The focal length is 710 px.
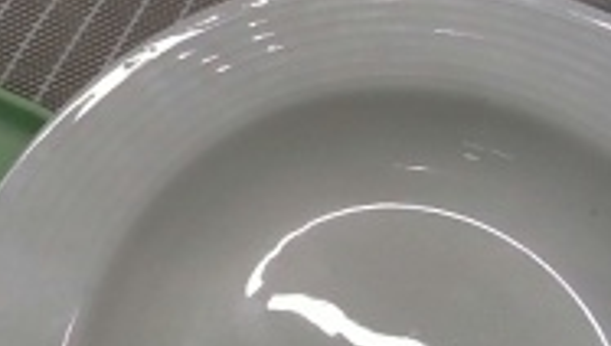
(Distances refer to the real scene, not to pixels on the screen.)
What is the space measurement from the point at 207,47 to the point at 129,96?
0.02 m

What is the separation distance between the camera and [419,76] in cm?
18.3

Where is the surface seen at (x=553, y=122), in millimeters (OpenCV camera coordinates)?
(60, -13, 184)

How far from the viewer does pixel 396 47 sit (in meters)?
0.18

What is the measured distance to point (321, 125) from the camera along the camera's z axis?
0.596ft

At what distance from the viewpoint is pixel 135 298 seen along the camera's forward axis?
0.537 feet

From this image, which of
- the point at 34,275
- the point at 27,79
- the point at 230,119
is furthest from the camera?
the point at 27,79

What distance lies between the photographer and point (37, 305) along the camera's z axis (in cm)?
15.0

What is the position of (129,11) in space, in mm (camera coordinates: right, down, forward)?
(-55, -50, 214)

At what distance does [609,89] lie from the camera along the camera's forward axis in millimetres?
184

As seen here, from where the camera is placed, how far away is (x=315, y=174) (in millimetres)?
186

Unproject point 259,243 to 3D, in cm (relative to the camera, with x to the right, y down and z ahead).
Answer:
(-1.2, 1.8, 18.2)

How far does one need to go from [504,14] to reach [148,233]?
0.10 metres

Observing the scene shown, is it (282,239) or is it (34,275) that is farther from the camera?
(282,239)

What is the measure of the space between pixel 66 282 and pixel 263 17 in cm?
8.0

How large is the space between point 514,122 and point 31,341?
0.414ft

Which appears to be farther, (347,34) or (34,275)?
(347,34)

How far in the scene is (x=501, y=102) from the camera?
0.604ft

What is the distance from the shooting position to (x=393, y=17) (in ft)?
0.60

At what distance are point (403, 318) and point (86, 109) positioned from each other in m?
0.09

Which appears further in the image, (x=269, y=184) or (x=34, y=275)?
(x=269, y=184)

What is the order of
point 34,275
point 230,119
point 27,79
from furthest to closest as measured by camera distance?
point 27,79 → point 230,119 → point 34,275

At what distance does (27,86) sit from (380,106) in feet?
0.34
